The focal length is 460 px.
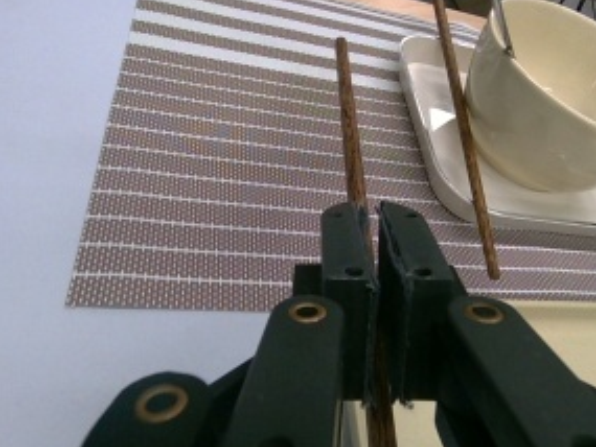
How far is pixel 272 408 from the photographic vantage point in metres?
0.05

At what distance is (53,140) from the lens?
0.646 ft

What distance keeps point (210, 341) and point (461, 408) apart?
11.0cm

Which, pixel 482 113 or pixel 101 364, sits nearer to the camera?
pixel 101 364

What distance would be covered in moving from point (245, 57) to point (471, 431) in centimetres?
24.3

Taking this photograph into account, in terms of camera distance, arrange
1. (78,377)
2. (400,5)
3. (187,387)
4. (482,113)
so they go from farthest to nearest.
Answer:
(400,5) > (482,113) > (78,377) > (187,387)

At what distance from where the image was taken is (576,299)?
0.22 metres

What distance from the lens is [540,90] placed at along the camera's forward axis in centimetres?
19.6

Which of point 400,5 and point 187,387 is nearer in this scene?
point 187,387

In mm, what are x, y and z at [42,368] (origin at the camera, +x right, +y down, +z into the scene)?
(-79, 45, 146)

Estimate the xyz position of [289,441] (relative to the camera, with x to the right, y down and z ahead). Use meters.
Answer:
(-0.001, 0.024, 0.050)

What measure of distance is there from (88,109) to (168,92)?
39 mm

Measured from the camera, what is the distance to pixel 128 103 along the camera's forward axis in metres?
0.22

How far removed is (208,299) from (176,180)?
0.06 m

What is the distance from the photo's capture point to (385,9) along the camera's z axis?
39.5 centimetres

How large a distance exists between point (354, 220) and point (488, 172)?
0.18 metres

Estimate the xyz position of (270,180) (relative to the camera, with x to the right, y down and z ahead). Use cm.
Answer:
(-1.2, -2.0, 21.5)

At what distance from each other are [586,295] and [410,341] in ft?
0.64

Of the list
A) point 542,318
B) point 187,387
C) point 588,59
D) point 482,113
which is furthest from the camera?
point 588,59

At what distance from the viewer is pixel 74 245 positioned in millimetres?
172

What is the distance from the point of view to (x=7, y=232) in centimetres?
16.9

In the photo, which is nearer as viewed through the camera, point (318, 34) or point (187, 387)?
point (187, 387)

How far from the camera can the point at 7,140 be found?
19.2 centimetres
